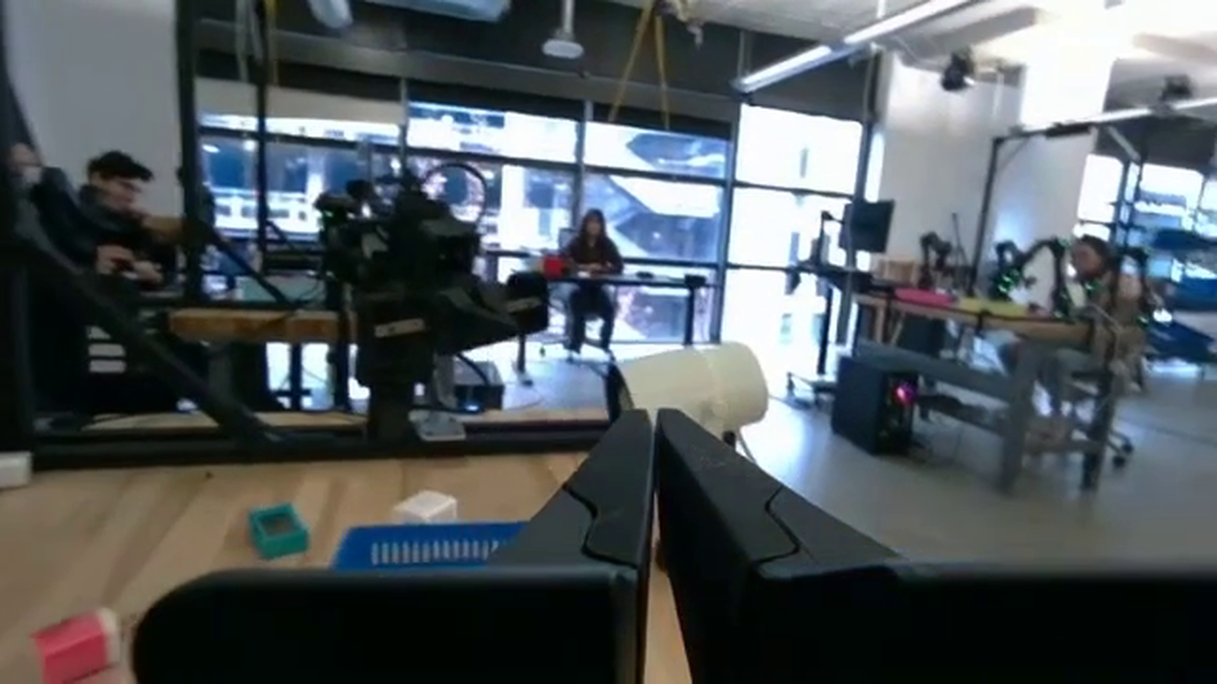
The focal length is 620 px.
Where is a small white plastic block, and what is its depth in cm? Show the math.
Position in the image: (428, 506)
Opposite edges: (394, 507), (457, 507)
Span in pixels = 457 - 394 = 63 px
True span ≈ 5.3 cm
Distance from the camera = focal length · true span / span in pixels = 620 · 5.3 / 63 = 52.2 cm
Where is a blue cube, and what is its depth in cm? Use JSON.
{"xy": [276, 529], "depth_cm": 52.3}
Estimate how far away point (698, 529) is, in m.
0.077
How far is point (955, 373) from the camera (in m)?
3.154
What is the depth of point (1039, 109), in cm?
413.2
